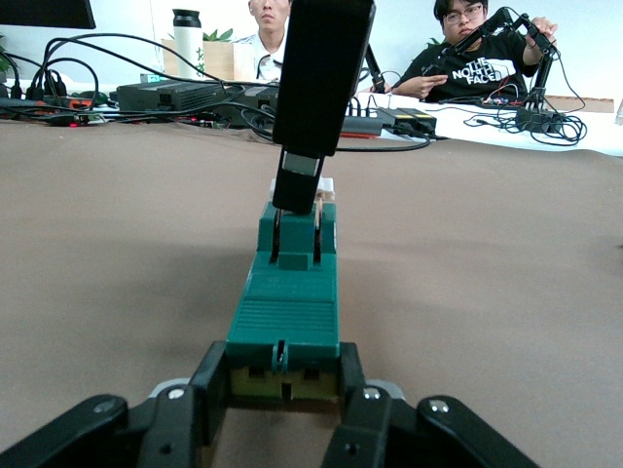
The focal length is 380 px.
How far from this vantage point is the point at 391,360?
0.17m

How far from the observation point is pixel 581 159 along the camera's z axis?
56.2cm

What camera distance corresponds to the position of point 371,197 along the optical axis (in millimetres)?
371

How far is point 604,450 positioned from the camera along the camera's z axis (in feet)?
0.45

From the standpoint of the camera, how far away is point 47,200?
12.98 inches

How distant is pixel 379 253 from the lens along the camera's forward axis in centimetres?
26.8

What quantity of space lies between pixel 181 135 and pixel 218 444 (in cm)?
53.8

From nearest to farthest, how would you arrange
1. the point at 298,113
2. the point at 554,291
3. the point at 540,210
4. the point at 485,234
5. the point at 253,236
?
the point at 298,113, the point at 554,291, the point at 253,236, the point at 485,234, the point at 540,210

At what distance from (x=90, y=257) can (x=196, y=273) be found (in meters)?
0.07

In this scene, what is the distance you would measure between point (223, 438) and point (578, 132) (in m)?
0.91

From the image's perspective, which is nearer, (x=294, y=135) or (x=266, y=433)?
(x=266, y=433)

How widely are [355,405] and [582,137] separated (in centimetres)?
86.0

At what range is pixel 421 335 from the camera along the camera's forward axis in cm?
19.1

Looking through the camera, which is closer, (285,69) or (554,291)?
(285,69)

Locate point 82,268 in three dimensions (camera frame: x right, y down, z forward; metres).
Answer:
(-0.145, 0.019, 0.234)

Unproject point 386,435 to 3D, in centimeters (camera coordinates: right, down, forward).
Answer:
(1.8, 4.9, 9.4)

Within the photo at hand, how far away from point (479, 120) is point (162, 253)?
2.750ft

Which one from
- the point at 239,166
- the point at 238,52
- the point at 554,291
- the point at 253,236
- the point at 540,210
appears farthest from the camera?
the point at 238,52

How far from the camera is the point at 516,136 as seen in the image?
727mm

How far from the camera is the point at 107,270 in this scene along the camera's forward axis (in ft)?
0.77

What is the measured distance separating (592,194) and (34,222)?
53.6cm

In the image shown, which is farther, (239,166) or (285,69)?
(239,166)

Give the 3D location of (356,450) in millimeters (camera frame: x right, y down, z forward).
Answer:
(10, 48, 85)
